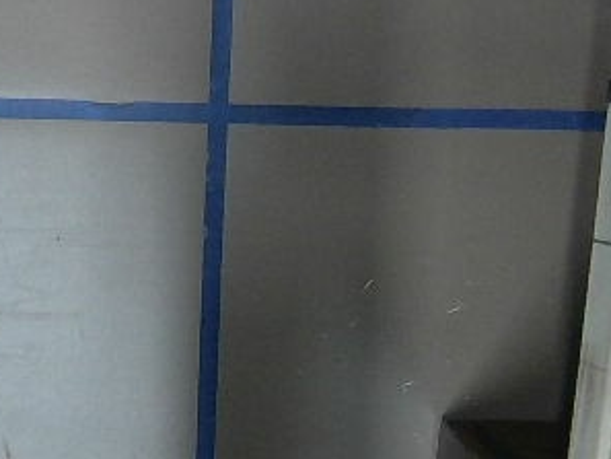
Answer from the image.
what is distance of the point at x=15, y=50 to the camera approximately 0.453 m
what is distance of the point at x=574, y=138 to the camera approximately 0.508 m
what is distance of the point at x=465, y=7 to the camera approximately 0.493 m
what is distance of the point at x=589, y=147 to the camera approximately 0.510 m
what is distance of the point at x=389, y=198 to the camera approximately 0.494 m
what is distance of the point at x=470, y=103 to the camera approximately 0.497 m
